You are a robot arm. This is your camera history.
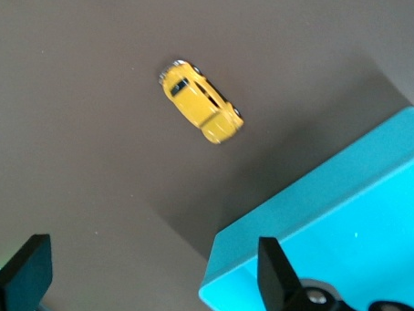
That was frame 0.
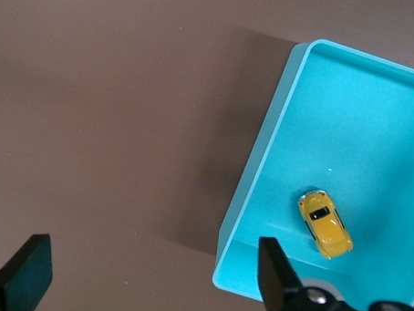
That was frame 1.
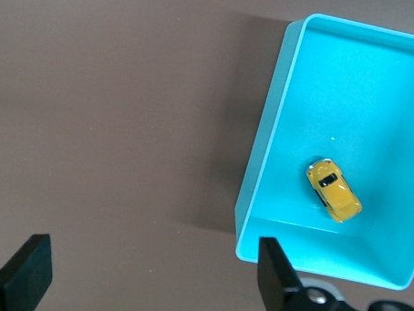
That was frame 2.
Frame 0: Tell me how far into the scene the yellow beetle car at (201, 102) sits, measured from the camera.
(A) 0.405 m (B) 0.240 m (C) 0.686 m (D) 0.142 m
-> (A)
